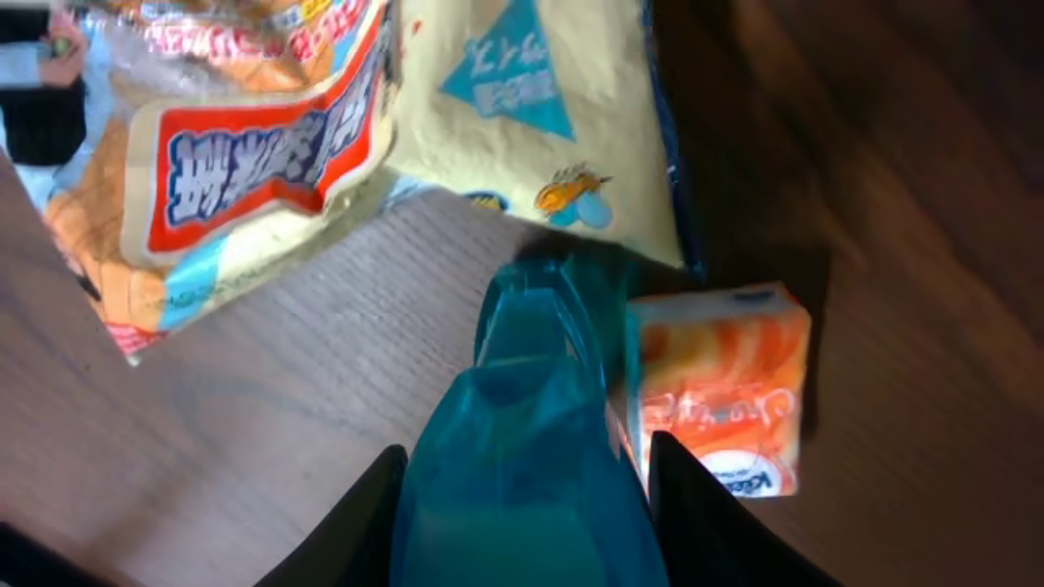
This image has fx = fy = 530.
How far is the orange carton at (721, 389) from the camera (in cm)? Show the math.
Actual size ~ 5.3 cm
Endpoints: (628, 387), (801, 391)
Size in the image = sqrt((801 - 628)**2 + (391 - 387)**2) = 173 px
Distance = focal length * actual size / size in the image = 530 * 5.3 / 173 = 16.2 cm
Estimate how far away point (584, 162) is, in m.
0.12
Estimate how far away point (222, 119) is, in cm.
14.5
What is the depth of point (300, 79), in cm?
14.4
